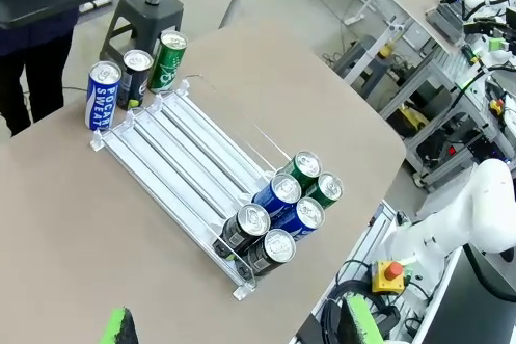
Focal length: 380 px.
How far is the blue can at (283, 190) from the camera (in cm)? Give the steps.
True span ≈ 6.5 cm
Endpoints: (266, 208), (295, 179)
Apparent span = √((295 − 266)² + (208 − 179)²) = 41 px
Depth = focal length × true span / apparent span = 380 × 6.5 / 41 = 60.2 cm
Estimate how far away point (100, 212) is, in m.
0.604
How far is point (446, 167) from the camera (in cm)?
209.5
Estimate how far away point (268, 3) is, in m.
2.765
